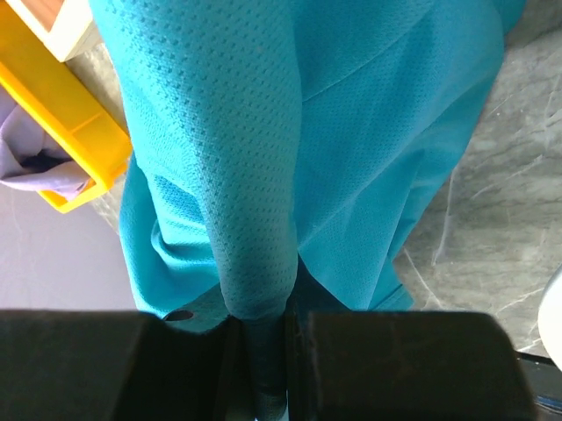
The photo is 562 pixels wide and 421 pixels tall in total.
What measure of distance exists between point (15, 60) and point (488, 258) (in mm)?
422

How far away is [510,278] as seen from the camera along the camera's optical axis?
238mm

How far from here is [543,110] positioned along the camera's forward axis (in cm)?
15.9

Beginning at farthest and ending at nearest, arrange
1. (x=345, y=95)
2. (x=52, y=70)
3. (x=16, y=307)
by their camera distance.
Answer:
(x=16, y=307) > (x=52, y=70) > (x=345, y=95)

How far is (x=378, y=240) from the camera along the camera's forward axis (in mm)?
168

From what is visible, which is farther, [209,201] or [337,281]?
[337,281]

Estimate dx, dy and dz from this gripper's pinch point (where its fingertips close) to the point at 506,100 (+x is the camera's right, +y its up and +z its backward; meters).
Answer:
(0.110, 0.070, -0.014)

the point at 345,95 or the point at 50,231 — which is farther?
the point at 50,231

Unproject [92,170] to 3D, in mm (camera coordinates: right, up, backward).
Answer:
(-190, 37, -333)

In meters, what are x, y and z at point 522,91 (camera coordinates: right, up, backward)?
(0.109, 0.054, -0.158)

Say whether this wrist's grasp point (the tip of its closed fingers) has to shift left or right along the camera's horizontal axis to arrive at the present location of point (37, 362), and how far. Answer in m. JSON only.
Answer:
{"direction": "left", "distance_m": 0.017}

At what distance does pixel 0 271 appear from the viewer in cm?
58.0

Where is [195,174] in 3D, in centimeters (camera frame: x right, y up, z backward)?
(-1.8, 0.6, -6.6)

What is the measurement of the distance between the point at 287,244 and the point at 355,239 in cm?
8.9

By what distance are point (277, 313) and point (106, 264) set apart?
729mm

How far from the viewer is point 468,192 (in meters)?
0.209

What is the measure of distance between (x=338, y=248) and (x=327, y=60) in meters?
0.083

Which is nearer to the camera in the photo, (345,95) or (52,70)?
(345,95)

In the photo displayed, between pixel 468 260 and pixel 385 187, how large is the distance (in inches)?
5.03

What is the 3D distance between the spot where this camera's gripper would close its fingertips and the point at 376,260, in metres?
0.054

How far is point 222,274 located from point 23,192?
2.297 ft

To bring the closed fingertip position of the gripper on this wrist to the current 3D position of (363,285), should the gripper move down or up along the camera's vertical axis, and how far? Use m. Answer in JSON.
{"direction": "down", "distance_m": 0.019}

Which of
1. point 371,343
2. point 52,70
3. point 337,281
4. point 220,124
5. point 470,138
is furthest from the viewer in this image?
point 52,70

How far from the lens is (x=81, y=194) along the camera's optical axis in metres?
0.404

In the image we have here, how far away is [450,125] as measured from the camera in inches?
6.24

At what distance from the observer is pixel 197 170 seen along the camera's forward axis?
6.5 centimetres

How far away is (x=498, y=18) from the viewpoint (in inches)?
5.30
